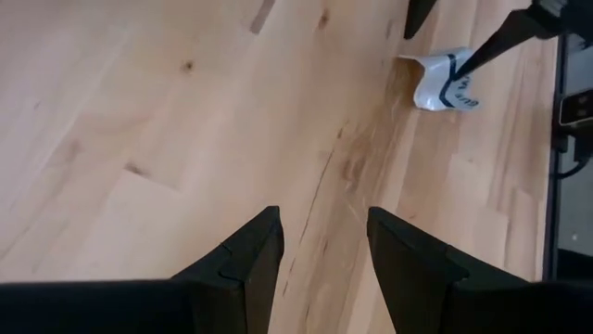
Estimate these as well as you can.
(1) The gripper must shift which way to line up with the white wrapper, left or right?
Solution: Right.
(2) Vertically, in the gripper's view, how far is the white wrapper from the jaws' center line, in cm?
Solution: Up 2.1 centimeters.
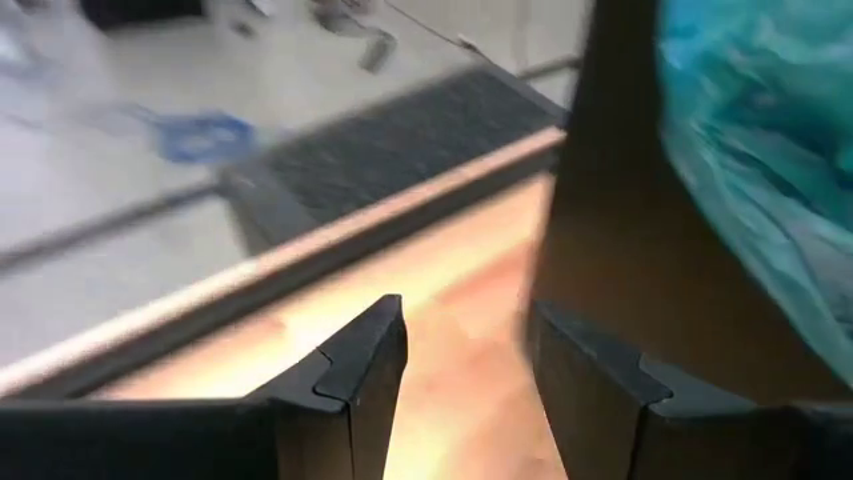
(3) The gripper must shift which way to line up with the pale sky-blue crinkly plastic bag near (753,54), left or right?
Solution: Right.
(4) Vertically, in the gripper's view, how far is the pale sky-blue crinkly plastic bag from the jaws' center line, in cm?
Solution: Up 6.4 centimeters.
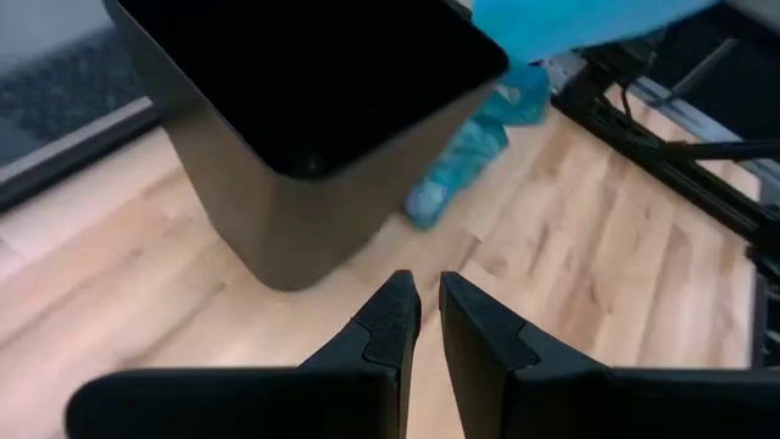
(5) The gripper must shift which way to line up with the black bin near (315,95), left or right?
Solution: Left.
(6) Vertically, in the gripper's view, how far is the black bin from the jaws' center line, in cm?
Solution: Up 4.0 centimeters.
